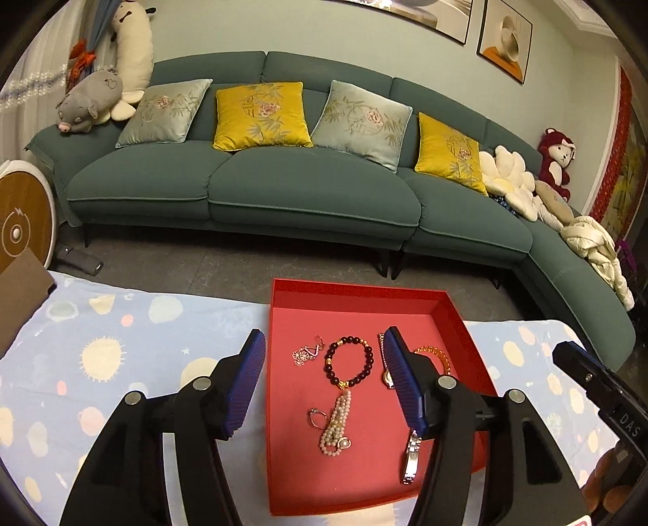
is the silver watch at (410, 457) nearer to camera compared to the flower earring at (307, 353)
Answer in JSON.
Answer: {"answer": true}
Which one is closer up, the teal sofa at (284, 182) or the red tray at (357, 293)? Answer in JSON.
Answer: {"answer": "red tray"}
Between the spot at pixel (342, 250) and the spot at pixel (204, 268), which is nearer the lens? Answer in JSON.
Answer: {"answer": "spot at pixel (204, 268)"}
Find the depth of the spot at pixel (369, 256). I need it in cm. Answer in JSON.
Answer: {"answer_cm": 113.9}
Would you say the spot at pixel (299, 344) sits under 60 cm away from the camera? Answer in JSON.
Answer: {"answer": true}
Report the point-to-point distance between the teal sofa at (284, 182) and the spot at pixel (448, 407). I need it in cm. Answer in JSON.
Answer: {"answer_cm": 74.9}
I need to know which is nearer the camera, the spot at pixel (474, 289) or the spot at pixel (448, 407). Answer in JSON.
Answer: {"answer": "spot at pixel (448, 407)"}
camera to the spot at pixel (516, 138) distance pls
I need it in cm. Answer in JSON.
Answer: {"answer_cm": 121.0}
